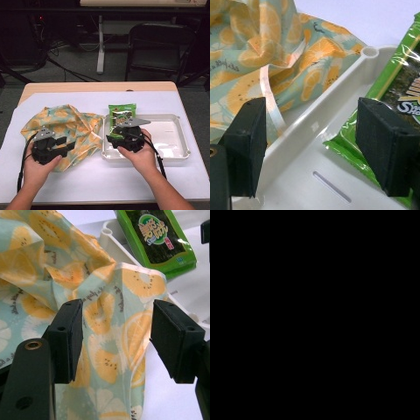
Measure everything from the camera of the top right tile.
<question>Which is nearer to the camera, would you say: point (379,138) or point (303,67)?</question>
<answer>point (379,138)</answer>
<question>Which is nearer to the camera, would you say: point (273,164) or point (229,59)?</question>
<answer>point (273,164)</answer>
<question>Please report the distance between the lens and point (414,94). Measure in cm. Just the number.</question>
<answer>17.8</answer>
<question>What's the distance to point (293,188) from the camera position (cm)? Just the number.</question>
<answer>17.5</answer>
